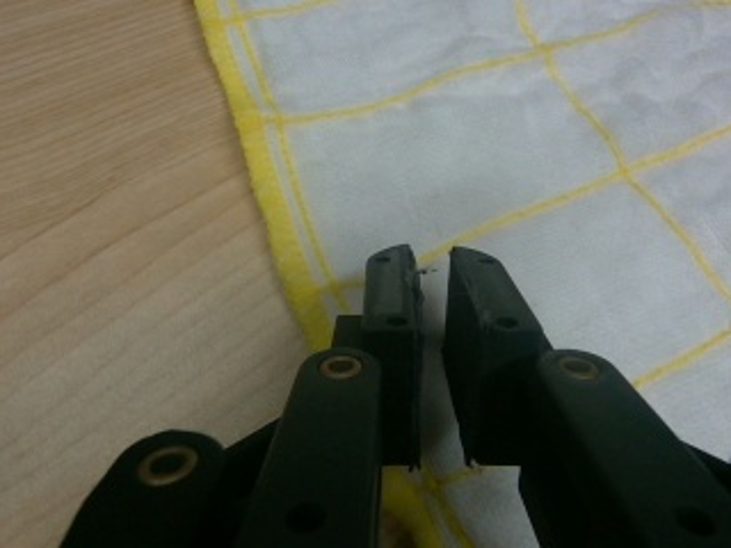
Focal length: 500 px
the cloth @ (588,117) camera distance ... 14.2 centimeters
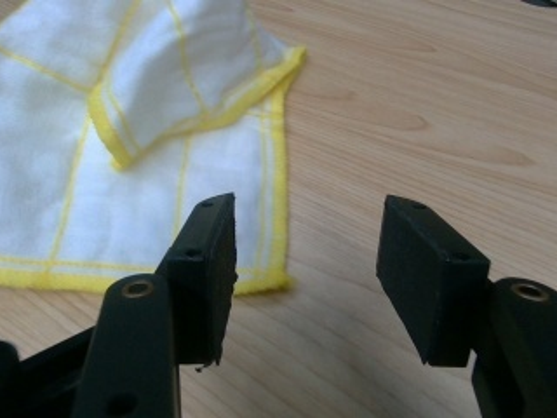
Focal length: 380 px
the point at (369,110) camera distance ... 20.3 centimeters
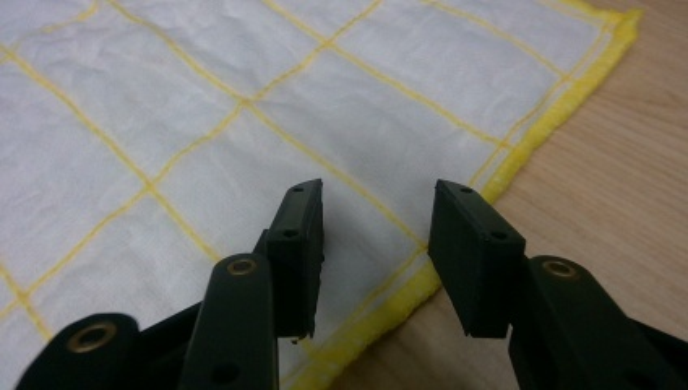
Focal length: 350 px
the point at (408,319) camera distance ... 10.4 centimeters
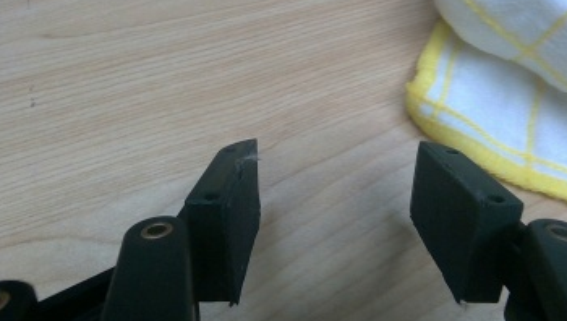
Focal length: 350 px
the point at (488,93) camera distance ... 13.1 centimeters
